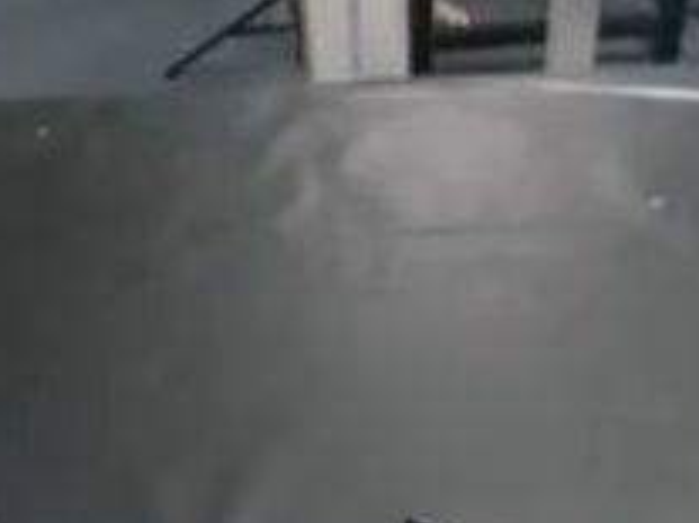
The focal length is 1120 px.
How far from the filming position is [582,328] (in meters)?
0.414

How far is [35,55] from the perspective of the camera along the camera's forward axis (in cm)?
259.7

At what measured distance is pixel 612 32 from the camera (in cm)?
246.1

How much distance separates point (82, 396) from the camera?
1.259 feet

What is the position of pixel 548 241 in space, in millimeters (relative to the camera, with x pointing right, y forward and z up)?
(75, 457, 8)

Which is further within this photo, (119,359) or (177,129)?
(177,129)

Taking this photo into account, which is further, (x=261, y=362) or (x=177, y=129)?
(x=177, y=129)

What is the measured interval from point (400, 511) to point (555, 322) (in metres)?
0.108

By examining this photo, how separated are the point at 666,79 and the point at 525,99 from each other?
0.070 m

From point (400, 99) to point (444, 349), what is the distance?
19.1 centimetres

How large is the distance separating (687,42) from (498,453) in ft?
7.455

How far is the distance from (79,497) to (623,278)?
219mm

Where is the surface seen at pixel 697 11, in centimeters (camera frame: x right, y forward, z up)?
(73.8, 260.3, 54.2)

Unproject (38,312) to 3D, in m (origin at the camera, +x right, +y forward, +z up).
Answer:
(-0.122, 0.423, -0.020)

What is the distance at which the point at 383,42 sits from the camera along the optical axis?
1300 millimetres

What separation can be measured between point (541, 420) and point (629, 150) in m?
0.182

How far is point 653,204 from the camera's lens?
1.570ft

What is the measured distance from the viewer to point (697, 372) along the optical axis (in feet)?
1.289

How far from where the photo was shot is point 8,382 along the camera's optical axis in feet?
1.276

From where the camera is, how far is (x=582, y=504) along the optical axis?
1.131ft
